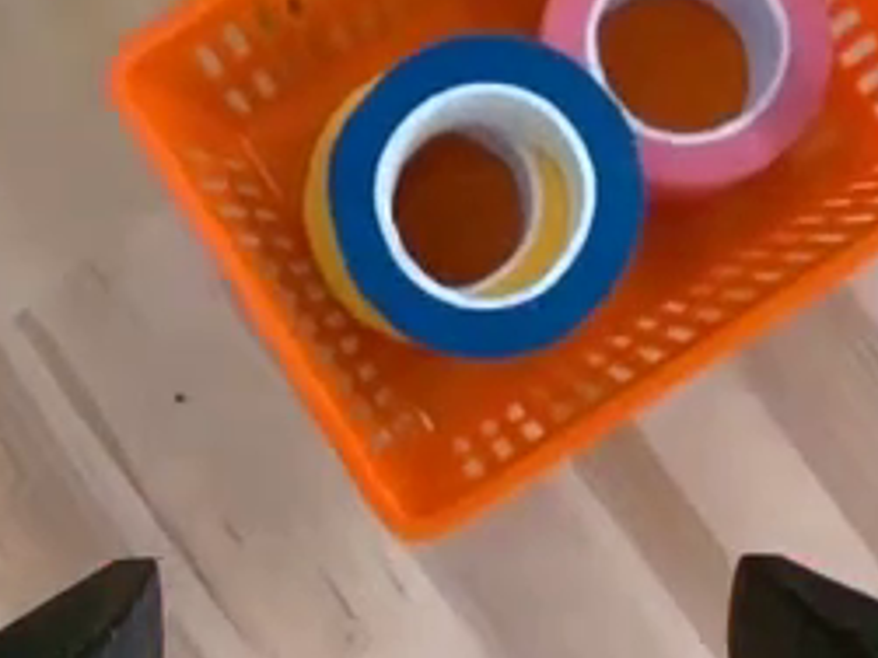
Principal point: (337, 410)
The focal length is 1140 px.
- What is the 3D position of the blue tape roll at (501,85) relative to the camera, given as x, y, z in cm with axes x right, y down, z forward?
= (2.7, -6.2, 21.8)
